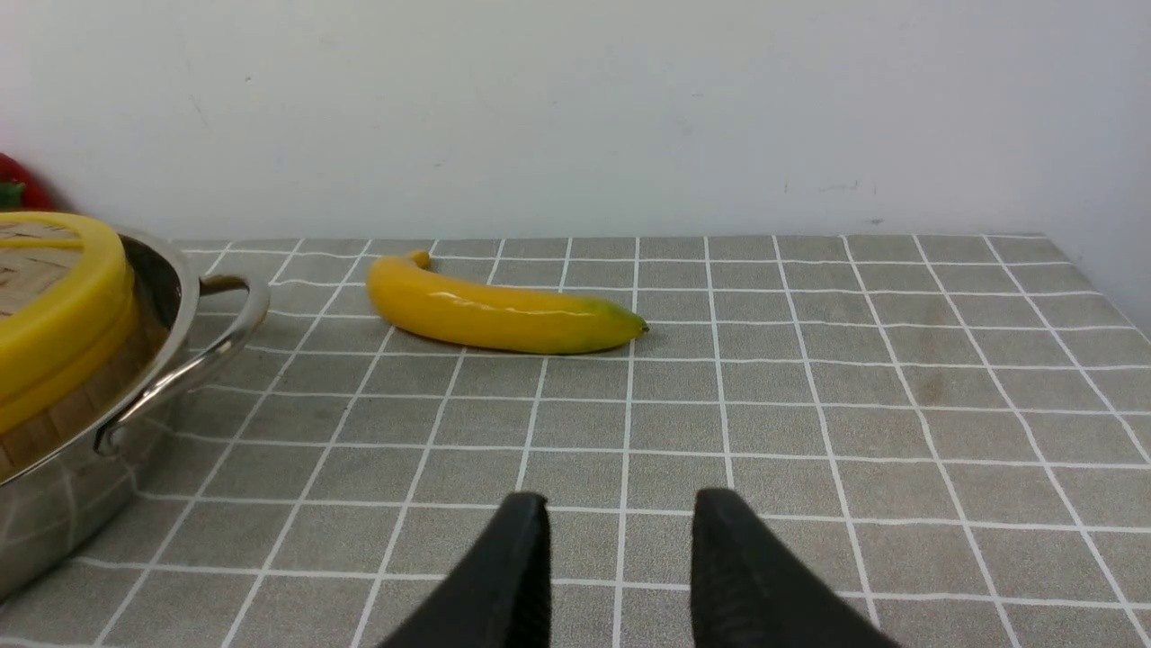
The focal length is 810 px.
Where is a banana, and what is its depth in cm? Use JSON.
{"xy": [457, 311], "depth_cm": 45.5}
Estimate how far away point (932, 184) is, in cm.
56.1
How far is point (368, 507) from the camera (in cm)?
36.8
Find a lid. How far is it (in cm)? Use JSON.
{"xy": [66, 289], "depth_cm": 33.3}
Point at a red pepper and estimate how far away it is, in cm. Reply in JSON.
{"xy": [25, 196], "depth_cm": 56.9}
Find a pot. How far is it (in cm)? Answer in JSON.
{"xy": [74, 489], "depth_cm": 31.1}
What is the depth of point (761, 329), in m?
0.481
